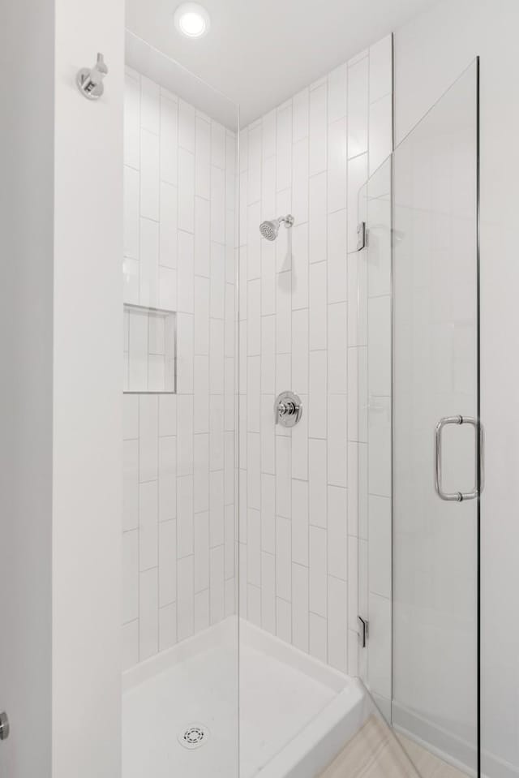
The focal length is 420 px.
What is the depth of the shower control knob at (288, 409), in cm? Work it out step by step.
Edge pixels: (288, 391), (288, 427)
True size ≈ 16.0 cm
Apparent size = 427 - 391 = 36 px
Depth = focal length × true size / apparent size = 420 × 16.0 / 36 = 186.7 cm
